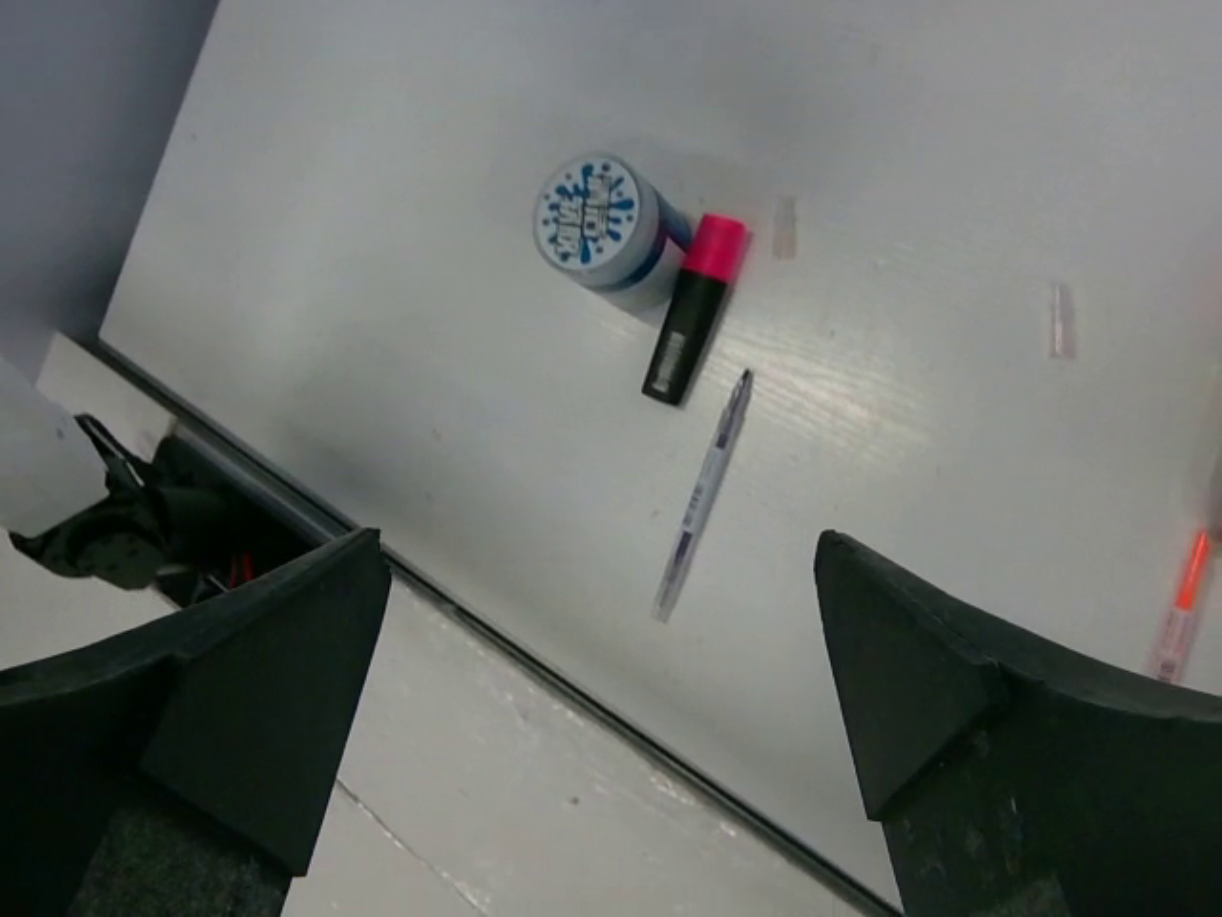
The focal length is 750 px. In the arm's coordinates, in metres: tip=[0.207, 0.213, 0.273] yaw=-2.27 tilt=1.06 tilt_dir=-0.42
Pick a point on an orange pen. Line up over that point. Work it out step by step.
Orange pen: pixel (1173, 648)
Where the gripper would land: (845, 547)
Gap right in the image ≈ 0.135 m
Gap up in the image ≈ -0.043 m
Image right, in the arm's axes = (cos(yaw), sin(yaw)) = (cos(-2.27), sin(-2.27)) = (-0.644, -0.765)
Image up, in the arm's axes = (-sin(yaw), cos(yaw)) = (0.765, -0.644)
Move = gap right × image right + gap up × image up = 0.135 × (-0.644, -0.765) + (-0.043) × (0.765, -0.644) = (-0.120, -0.076) m
Target = tip + move = (0.207, 0.213) + (-0.120, -0.076) = (0.087, 0.137) m
Distance to move = √((-0.120)² + (-0.076)²) = 0.142 m
Lined up already (within 0.02 m)? 0.142 ≥ 0.02, so no
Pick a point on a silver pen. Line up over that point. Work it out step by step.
Silver pen: pixel (732, 419)
Where the gripper would land: (845, 547)
Gap right in the image ≈ -0.057 m
Gap up in the image ≈ 0.069 m
Image right, in the arm's axes = (cos(yaw), sin(yaw)) = (cos(-2.27), sin(-2.27)) = (-0.644, -0.765)
Image up, in the arm's axes = (-sin(yaw), cos(yaw)) = (0.765, -0.644)
Move = gap right × image right + gap up × image up = -0.057 × (-0.644, -0.765) + 0.069 × (0.765, -0.644) = (0.089, -0.001) m
Target = tip + move = (0.207, 0.213) + (0.089, -0.001) = (0.296, 0.212) m
Distance to move = √(0.089² + (-0.001)²) = 0.089 m
Lined up already (within 0.02 m)? 0.089 ≥ 0.02, so no
